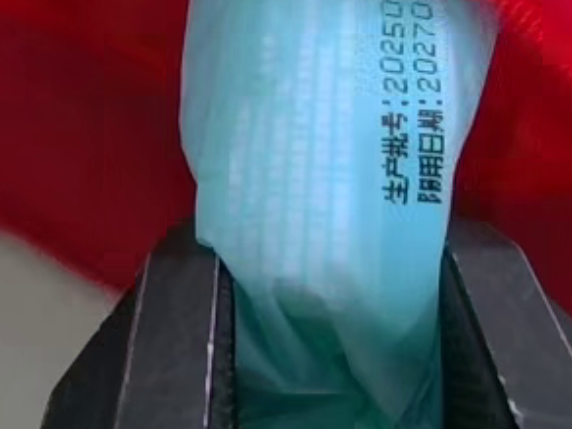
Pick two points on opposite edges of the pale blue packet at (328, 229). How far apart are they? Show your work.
Actual size ≈ 2.4 cm
Endpoints: (196, 216), (445, 242)
Apparent size = √((445 − 196)² + (242 − 216)²) = 250 px
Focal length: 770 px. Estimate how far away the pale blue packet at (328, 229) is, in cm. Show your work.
Depth = focal length × actual size / apparent size = 770 × 2.4 / 250 = 7.4 cm
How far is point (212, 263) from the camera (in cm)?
7.1
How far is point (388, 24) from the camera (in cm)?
7.9
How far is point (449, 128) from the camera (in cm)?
7.5
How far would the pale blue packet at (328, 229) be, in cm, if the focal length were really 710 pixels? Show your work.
Depth = focal length × actual size / apparent size = 710 × 2.4 / 250 = 6.8 cm
